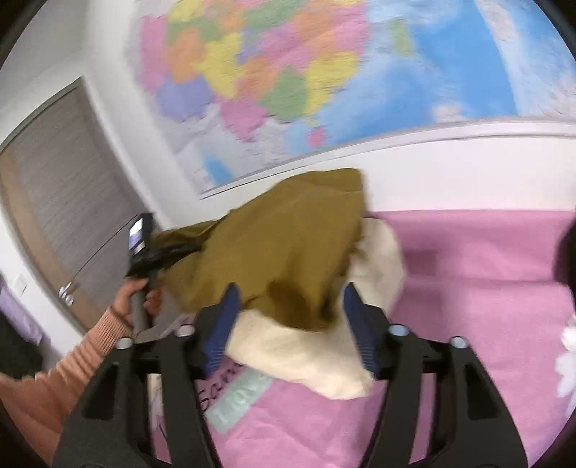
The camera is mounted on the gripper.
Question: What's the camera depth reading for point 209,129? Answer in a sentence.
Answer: The photo places point 209,129 at a depth of 16.3in.

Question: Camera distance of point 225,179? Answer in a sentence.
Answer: In this image, the depth of point 225,179 is roughly 19.5in.

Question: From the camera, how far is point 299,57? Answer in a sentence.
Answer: Measured from the camera, point 299,57 is 8.3in away.

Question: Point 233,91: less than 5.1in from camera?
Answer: nope

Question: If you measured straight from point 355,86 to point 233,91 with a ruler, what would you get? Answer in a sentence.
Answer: A string stretched from point 355,86 to point 233,91 would measure 8.4in.

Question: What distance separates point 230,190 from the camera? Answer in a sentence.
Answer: Point 230,190 is at a depth of 20.2in.

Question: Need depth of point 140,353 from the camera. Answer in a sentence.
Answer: From the viewpoint of this photo, point 140,353 is 2.2in away.

